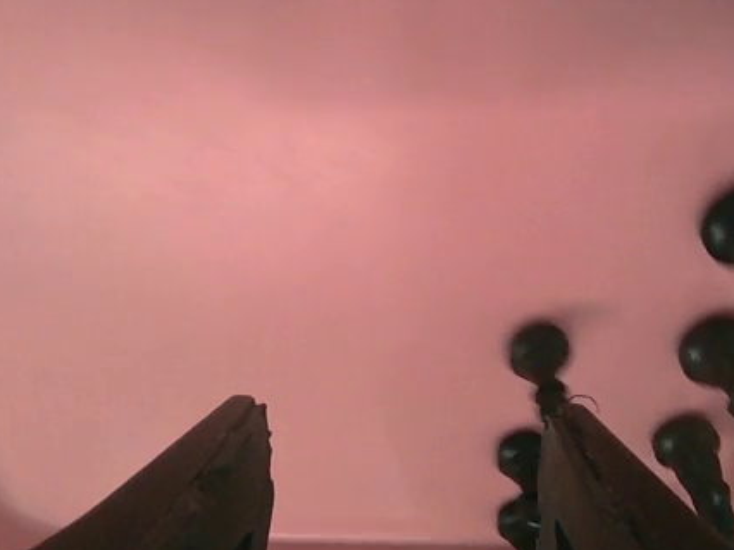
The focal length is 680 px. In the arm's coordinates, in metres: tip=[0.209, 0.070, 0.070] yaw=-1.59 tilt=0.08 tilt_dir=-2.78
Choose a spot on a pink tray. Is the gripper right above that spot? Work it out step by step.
Pink tray: pixel (271, 97)
Spot straight below the gripper: (405, 217)
Error right in the picture ~ -0.027 m
Error up in the picture ~ 0.028 m
Picture right, in the arm's axes = (cos(yaw), sin(yaw)) = (cos(-1.59), sin(-1.59)) = (-0.019, -1.000)
Picture up, in the arm's axes = (-sin(yaw), cos(yaw)) = (1.000, -0.019)
Move = error right * picture right + error up * picture up = -0.027 * (-0.019, -1.000) + 0.028 * (1.000, -0.019) = (0.029, 0.026) m
Goal = tip + move = (0.209, 0.070) + (0.029, 0.026) = (0.238, 0.096) m
Distance to move = sqrt(0.029**2 + 0.026**2) = 0.039 m
Lined up (within 0.02 m)? 0.039 >= 0.02, so no
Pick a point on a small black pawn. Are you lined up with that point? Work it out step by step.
Small black pawn: pixel (719, 349)
Spot straight below the gripper: (405, 217)
Error right in the picture ~ 0.074 m
Error up in the picture ~ -0.034 m
Picture right, in the arm's axes = (cos(yaw), sin(yaw)) = (cos(-1.59), sin(-1.59)) = (-0.019, -1.000)
Picture up, in the arm's axes = (-sin(yaw), cos(yaw)) = (1.000, -0.019)
Move = error right * picture right + error up * picture up = 0.074 * (-0.019, -1.000) + (-0.034) * (1.000, -0.019) = (-0.035, -0.073) m
Goal = tip + move = (0.209, 0.070) + (-0.035, -0.073) = (0.174, -0.003) m
Distance to move = sqrt((-0.035)**2 + (-0.073)**2) = 0.081 m
Lined up (within 0.02 m)? 0.081 >= 0.02, so no
